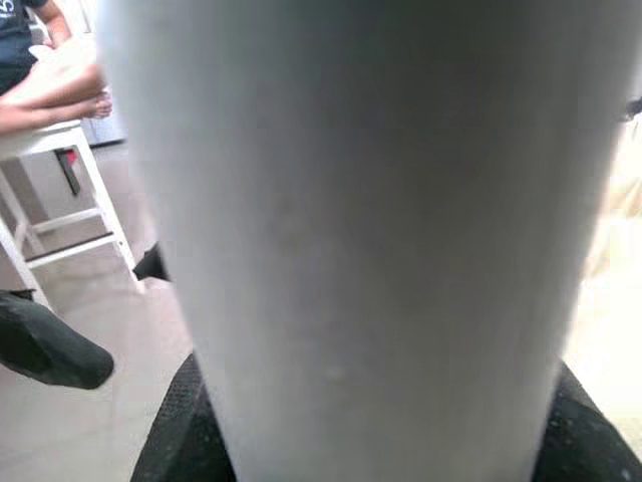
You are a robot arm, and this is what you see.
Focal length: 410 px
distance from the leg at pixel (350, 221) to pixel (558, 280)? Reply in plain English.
They're about 0.033m apart.
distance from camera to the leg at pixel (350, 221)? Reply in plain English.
0.050m, roughly.
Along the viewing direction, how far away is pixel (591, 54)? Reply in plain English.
Roughly 0.045m.
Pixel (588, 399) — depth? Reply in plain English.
The camera is 0.067m from pixel (588, 399).
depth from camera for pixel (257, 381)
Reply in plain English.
It's 0.063m away.
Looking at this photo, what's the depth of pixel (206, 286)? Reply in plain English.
That's 0.060m.
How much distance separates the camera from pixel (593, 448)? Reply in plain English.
Looks like 0.062m.
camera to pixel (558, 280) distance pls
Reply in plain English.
About 0.059m.
